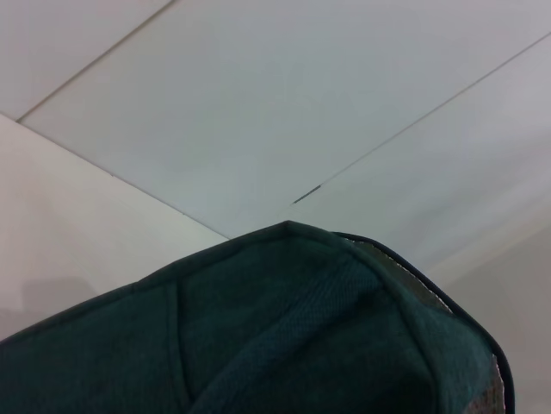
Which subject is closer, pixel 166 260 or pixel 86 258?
pixel 86 258

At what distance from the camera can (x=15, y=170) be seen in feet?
1.21

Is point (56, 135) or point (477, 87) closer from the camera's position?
point (56, 135)

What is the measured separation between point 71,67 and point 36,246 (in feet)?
0.45

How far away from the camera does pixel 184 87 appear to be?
0.45m

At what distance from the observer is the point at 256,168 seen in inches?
23.99

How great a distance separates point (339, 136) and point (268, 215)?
6.14 inches

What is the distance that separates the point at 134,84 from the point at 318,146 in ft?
0.87

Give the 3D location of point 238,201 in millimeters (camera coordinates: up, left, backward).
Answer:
(10, 40, -653)

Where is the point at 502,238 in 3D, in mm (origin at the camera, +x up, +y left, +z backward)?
(-81, -653, -1488)

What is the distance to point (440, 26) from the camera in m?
0.54

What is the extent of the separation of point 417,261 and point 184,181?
2.815ft

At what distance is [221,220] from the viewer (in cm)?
67.4

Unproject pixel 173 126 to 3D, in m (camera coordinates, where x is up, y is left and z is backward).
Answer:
(0.077, 0.090, -0.487)

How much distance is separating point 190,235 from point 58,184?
216 mm

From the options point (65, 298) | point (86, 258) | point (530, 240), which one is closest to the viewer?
point (65, 298)

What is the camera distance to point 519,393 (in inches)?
63.35

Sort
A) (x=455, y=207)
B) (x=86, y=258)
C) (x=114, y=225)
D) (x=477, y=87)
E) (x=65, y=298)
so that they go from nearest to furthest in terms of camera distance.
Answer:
(x=65, y=298) < (x=86, y=258) < (x=114, y=225) < (x=477, y=87) < (x=455, y=207)

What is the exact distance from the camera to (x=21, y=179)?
36.7cm

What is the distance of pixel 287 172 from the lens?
65.0 centimetres

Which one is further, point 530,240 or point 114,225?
point 530,240

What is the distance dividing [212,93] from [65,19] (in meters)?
0.15

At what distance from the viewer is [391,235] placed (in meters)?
1.03
